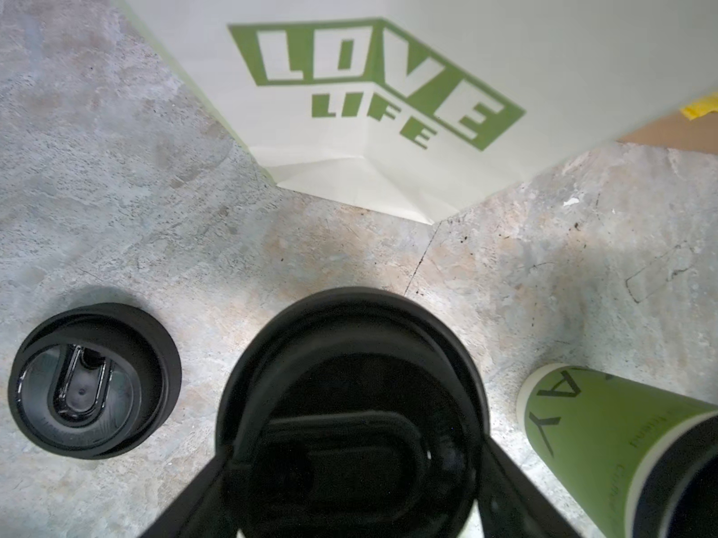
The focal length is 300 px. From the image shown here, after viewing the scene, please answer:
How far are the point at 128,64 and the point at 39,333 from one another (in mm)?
164

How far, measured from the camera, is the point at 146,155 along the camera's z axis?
0.196 meters

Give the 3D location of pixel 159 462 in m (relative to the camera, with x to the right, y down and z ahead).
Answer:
(-0.136, 0.123, 0.200)

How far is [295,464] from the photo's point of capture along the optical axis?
78 millimetres

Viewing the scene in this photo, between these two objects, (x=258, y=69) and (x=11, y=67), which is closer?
(x=258, y=69)

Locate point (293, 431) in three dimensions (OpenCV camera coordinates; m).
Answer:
(-0.017, 0.039, 0.077)

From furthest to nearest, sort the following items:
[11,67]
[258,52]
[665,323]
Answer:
[665,323], [11,67], [258,52]

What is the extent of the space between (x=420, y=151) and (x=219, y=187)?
0.471ft

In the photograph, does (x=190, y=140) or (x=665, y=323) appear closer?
(x=190, y=140)

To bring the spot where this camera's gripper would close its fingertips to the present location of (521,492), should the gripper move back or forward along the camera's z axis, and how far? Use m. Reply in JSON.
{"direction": "back", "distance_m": 0.025}

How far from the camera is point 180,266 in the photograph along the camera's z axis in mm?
199

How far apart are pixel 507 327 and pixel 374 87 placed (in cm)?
18.3

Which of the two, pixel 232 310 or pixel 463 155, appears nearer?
pixel 463 155

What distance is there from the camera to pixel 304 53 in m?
0.078

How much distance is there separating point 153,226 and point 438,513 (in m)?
0.215

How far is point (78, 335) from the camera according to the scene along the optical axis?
0.166 m

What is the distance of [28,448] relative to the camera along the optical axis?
195 millimetres

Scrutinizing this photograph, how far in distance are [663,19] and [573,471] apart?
18.2 centimetres

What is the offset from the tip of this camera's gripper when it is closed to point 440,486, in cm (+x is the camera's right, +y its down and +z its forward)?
(2.5, 0.3, -1.0)

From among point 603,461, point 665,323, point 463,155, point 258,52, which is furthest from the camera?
point 665,323

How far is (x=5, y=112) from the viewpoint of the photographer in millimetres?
190

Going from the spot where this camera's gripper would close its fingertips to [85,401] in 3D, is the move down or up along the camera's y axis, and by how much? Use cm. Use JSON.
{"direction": "down", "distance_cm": 1.9}

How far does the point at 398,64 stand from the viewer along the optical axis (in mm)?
76

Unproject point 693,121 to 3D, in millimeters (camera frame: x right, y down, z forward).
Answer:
(189, -78, 175)

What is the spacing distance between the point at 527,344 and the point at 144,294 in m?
0.265

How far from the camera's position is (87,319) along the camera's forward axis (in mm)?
181

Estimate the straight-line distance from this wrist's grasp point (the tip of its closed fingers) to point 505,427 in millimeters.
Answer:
171
